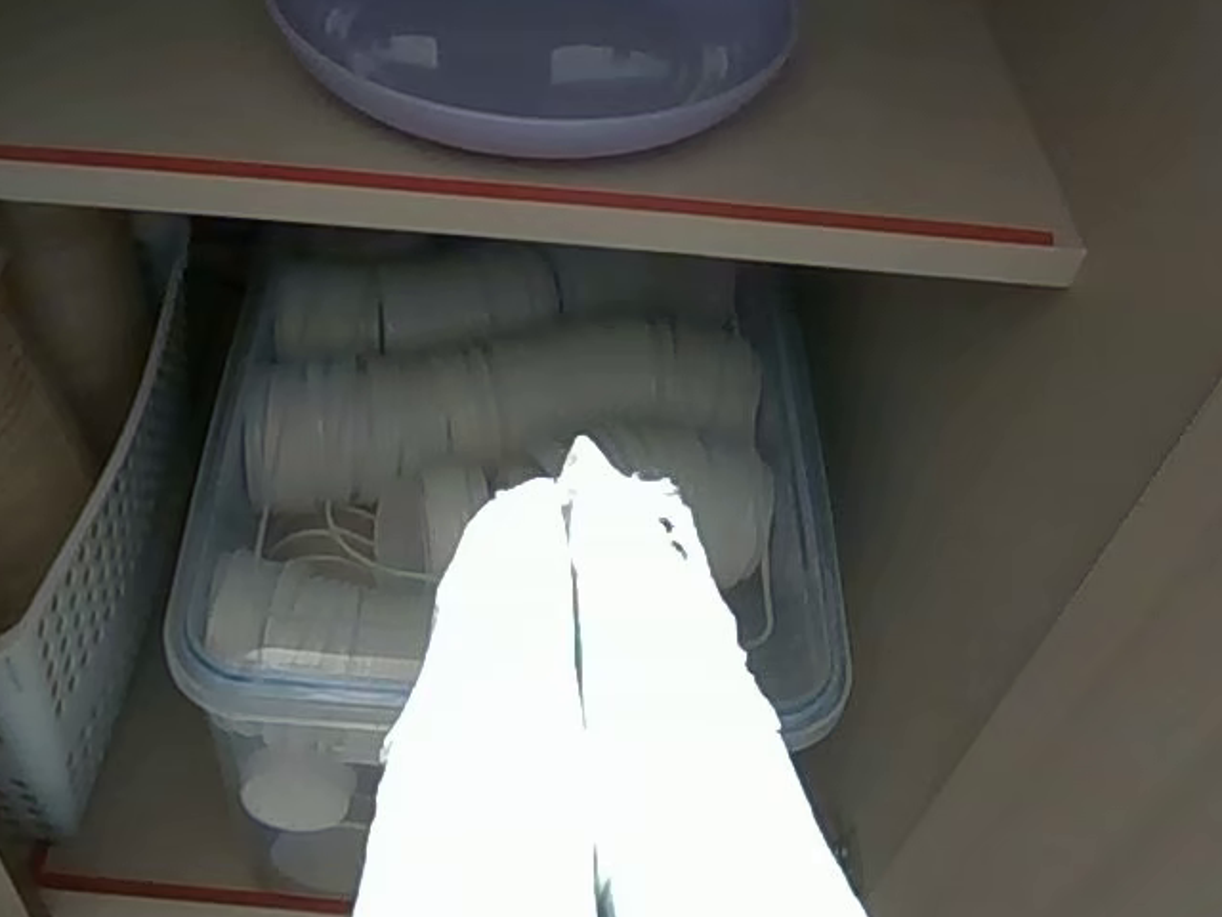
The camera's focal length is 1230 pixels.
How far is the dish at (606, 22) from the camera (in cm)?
45.7
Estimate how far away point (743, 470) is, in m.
0.627
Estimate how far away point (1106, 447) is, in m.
0.384
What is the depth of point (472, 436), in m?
0.634
